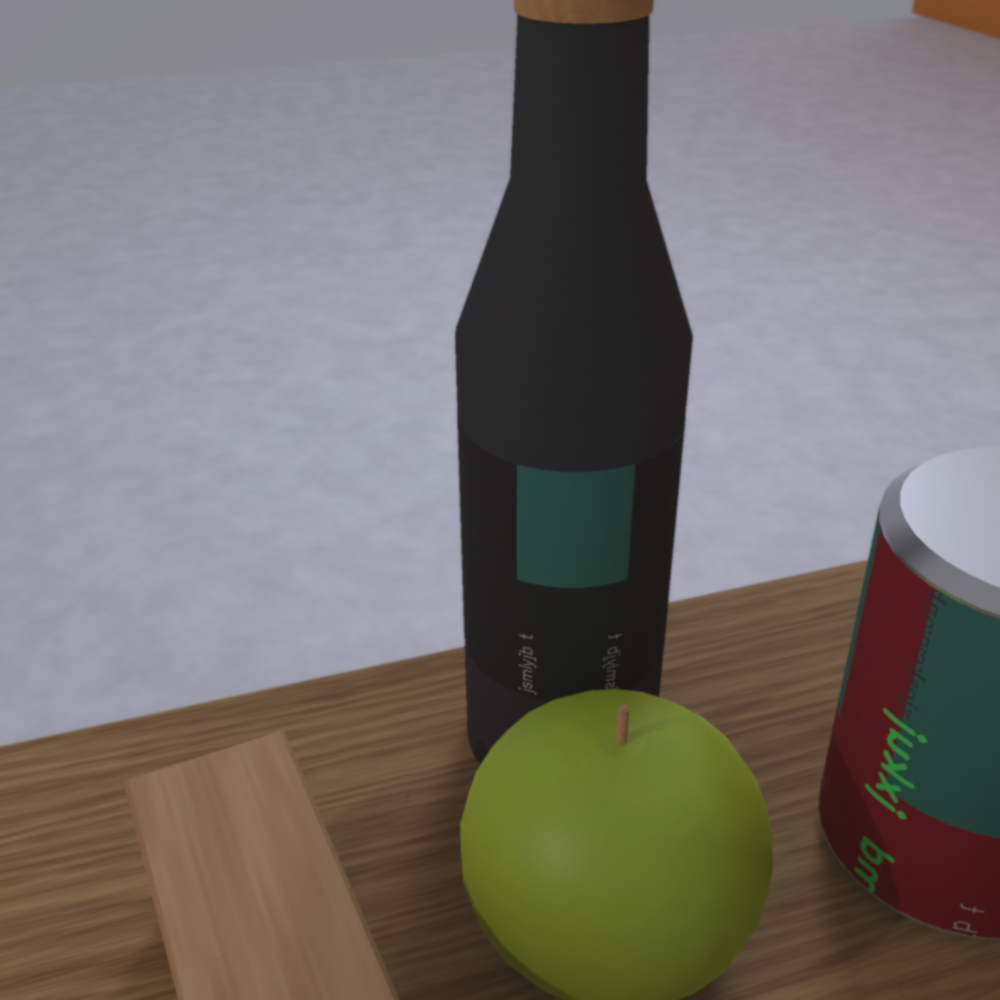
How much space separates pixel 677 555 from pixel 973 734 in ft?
4.578

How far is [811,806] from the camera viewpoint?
13.24 inches

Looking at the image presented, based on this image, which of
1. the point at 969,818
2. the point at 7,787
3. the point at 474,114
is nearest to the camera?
the point at 969,818

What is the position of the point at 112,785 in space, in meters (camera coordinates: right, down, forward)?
(-0.117, 0.086, 0.345)

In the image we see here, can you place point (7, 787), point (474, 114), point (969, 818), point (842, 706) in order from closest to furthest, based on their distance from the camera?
point (969, 818)
point (842, 706)
point (7, 787)
point (474, 114)

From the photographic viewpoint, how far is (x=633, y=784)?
0.831 feet

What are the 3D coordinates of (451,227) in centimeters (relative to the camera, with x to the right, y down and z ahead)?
(-11.9, -66.6, 278.6)

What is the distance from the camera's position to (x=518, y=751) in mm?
269

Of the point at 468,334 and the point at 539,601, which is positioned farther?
the point at 539,601

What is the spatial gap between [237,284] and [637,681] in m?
2.320

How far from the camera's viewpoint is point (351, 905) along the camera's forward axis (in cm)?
24.5

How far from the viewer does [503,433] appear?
276 millimetres

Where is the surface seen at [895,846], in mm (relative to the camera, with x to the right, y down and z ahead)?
(101, 89, 292)

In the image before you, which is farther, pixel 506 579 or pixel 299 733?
pixel 299 733

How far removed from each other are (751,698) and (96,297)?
233.0cm

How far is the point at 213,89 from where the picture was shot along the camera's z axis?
394.1 centimetres

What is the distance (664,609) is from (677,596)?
1.268 meters

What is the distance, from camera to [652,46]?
175.52 inches

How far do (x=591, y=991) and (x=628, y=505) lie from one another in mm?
113

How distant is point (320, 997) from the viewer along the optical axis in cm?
22.7

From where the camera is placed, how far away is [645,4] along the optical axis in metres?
0.238

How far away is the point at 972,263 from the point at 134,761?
2.583 meters
